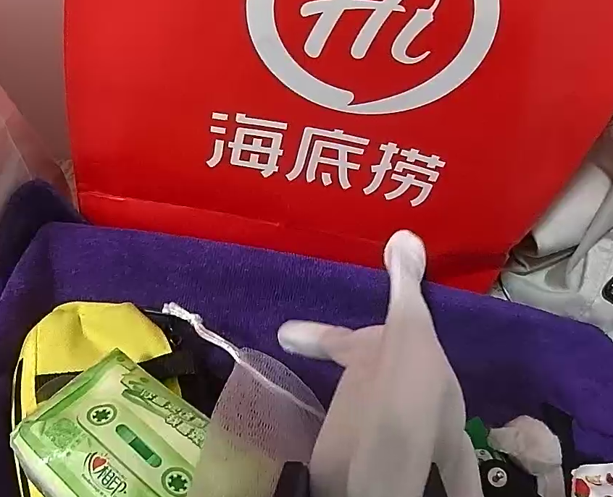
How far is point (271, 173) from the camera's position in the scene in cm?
18.6

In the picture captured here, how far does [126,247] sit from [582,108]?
0.208 m

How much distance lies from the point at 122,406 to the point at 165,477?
28 mm

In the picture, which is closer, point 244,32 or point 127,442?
point 127,442

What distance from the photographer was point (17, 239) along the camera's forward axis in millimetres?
184

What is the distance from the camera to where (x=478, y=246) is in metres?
0.213

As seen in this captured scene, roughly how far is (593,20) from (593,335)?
18.9 cm

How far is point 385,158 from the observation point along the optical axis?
0.179 metres

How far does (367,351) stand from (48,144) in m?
0.185

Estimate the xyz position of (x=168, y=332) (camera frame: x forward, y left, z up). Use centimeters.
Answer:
(17.8, 5.8, -3.3)

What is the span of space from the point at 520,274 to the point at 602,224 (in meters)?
0.071

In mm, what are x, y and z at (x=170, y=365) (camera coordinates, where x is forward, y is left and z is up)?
(165, 54, -44)

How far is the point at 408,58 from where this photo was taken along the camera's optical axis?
150mm

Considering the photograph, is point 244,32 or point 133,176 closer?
point 244,32

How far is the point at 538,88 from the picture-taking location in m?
0.154

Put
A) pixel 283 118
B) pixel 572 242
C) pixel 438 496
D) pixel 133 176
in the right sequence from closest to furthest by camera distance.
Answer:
pixel 438 496 → pixel 283 118 → pixel 133 176 → pixel 572 242

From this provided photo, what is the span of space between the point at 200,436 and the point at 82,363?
66mm

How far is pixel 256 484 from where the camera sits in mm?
112

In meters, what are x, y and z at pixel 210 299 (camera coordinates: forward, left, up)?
(0.202, 0.044, -0.022)

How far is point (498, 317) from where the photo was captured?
22.7 cm

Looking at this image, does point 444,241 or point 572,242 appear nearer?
point 444,241

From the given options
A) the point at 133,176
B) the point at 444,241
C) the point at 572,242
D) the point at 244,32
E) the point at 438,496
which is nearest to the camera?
the point at 438,496

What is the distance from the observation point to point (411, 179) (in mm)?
186
